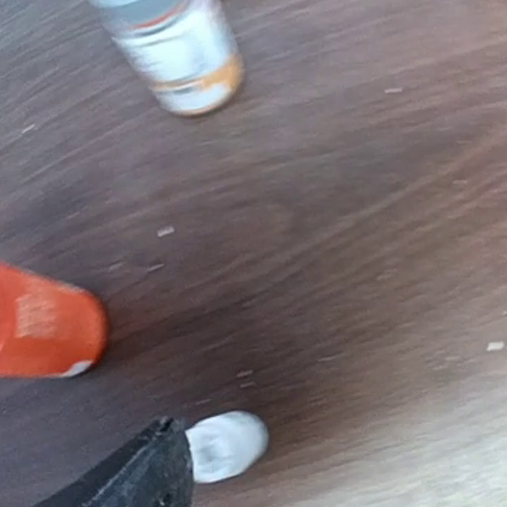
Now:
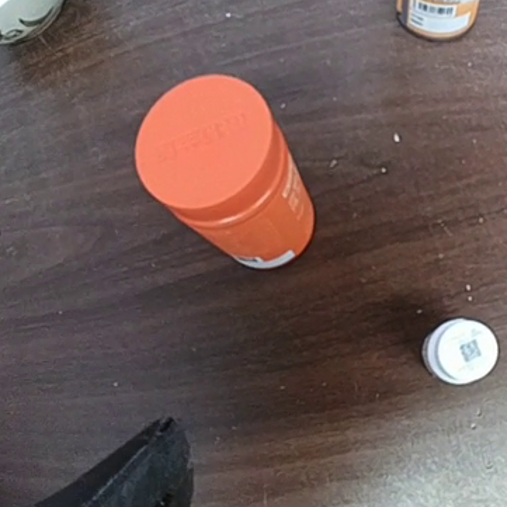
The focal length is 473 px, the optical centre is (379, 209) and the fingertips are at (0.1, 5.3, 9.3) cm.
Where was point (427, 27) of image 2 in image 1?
[183, 107]
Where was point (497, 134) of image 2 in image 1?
[261, 206]
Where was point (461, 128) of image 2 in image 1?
[223, 208]
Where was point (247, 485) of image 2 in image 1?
out of view
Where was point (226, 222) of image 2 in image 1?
out of view
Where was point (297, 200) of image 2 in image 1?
[51, 327]
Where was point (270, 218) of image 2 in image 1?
[16, 354]
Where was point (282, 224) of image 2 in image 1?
[41, 351]
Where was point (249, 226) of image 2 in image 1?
[4, 364]
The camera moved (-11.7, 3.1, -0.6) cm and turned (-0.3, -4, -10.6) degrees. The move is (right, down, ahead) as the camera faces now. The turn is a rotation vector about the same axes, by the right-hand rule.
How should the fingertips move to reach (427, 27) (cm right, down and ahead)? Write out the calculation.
Same point in image 1: (183, 107)
Lens distortion: too large to triangulate
Depth by eye ≈ 28.0 cm
Right of the camera ≈ 3.0 cm
Down from the camera ≈ -11.4 cm
From the fingertips = (right, down, depth) - fingertips = (3.0, -11.4, 28.0) - (0.1, 5.3, 9.3) = (2.9, -16.7, 18.7) cm
Between the fingers? no
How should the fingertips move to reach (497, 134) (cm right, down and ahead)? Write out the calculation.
Same point in image 1: (261, 206)
Lens distortion: small
With the camera's turn undone = (261, 206) rotated by (0.3, 4, 10.6) degrees = (298, 185)
Disparity in x = 298 - 497 = -199 px
Pixels from centre = 298 - 379 = -81 px
Depth = (focal length × move right - pixels from centre × move ahead) / disparity = (473 × (-11.7) - (-81) × (-0.6)) / (-199) = (-5534.1 - 48.6) / (-199) = -5582.7 / (-199) = 28.1 cm
Right of the camera ≈ 7.2 cm
Down from the camera ≈ -4.6 cm
From the fingertips = (right, down, depth) - fingertips = (7.2, -4.6, 28.1) - (0.1, 5.3, 9.3) = (7.1, -9.9, 18.8) cm
Between the fingers? no
